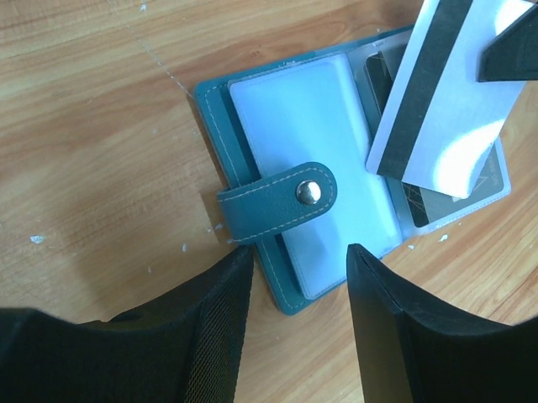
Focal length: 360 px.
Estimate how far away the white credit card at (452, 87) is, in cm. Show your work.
Real size ~ 5.3 cm
Endpoints: (399, 69), (511, 108)
Apparent size = sqrt((511 - 399)**2 + (108 - 69)**2) = 119 px
Distance from the camera = focal length * real size / apparent size = 360 * 5.3 / 119 = 16.0 cm
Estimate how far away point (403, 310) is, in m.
0.081
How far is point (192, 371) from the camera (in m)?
0.071
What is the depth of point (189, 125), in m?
0.141
